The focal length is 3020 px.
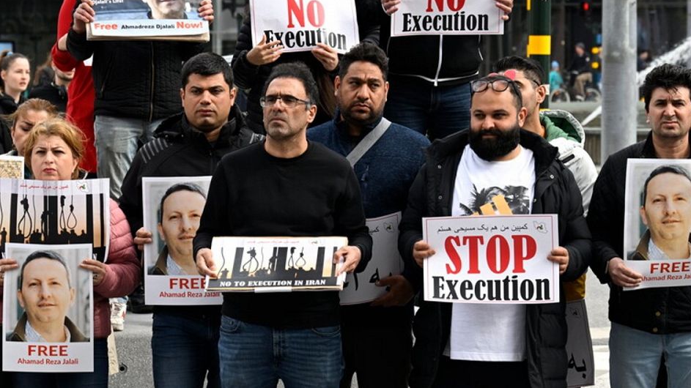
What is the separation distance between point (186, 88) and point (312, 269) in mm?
1623

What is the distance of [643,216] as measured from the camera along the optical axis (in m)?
13.3

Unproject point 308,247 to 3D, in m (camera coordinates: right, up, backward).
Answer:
(-0.16, -0.22, -12.56)

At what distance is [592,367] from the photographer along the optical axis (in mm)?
13813

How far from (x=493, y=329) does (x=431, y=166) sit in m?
0.79

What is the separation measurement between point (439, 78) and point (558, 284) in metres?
3.07

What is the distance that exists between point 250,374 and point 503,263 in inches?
46.3

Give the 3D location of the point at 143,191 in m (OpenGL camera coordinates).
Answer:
(-0.92, 0.01, -13.68)

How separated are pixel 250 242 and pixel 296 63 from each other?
1.40 m

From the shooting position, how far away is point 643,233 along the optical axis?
1330 cm

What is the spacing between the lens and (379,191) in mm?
13915

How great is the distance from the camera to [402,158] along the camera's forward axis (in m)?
13.9

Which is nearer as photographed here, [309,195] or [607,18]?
[309,195]

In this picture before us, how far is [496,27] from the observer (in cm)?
1546

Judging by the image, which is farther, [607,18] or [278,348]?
[607,18]

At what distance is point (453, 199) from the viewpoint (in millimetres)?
13206

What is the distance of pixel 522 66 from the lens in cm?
1479

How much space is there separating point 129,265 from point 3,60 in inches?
424

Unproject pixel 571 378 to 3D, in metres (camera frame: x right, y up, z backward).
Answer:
(1.00, -0.82, -13.45)

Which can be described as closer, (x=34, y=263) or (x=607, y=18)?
(x=34, y=263)

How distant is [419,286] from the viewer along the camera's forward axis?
1355 centimetres
